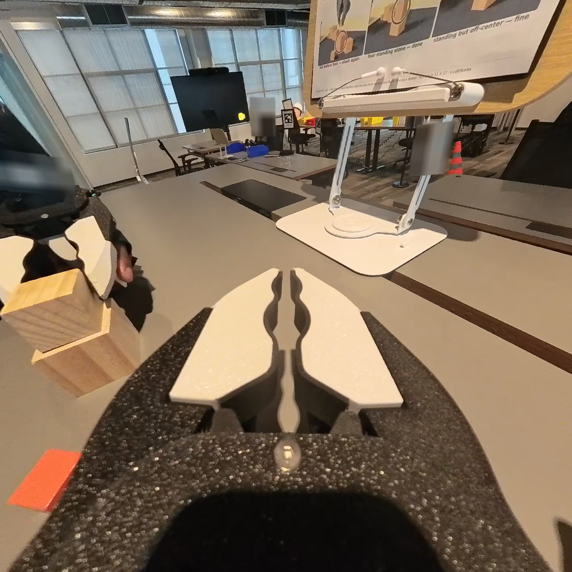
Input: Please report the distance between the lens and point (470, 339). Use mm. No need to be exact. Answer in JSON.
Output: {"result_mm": 202}
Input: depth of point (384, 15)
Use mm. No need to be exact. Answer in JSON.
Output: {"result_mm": 273}
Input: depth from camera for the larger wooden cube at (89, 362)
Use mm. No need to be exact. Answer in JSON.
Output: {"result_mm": 190}
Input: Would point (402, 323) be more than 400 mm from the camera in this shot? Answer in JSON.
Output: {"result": false}
